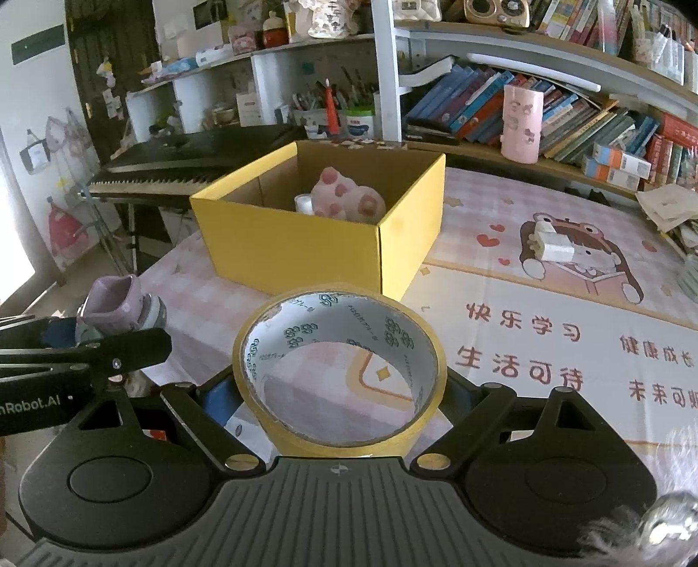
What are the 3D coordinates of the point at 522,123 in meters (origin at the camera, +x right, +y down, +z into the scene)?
(0.377, -0.339, 0.522)

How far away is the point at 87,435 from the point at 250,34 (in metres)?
1.030

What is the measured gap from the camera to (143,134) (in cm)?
119.8

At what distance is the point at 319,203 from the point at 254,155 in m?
0.390

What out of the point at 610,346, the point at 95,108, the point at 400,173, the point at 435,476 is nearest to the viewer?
the point at 435,476

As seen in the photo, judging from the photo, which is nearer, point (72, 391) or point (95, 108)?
point (72, 391)

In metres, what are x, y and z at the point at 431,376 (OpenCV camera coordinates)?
(0.035, 0.032, 0.115)

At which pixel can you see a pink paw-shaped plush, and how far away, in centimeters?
[349, 198], 42.6 centimeters

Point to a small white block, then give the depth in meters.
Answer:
(552, 246), 0.364 meters

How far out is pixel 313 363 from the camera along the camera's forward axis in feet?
0.980

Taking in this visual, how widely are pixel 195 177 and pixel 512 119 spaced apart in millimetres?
747

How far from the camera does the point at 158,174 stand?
0.822 metres

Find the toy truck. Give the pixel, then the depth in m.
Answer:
(120, 305), 0.138 m

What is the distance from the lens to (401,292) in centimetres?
34.5

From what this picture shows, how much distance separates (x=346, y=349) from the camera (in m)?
0.308

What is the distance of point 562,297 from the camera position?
0.326 meters

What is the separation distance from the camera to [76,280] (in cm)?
184.6

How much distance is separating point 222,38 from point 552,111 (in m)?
1.113

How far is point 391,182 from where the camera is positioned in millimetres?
438

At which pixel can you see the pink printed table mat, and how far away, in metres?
[545,327], 0.297 metres

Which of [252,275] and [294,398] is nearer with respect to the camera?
[294,398]
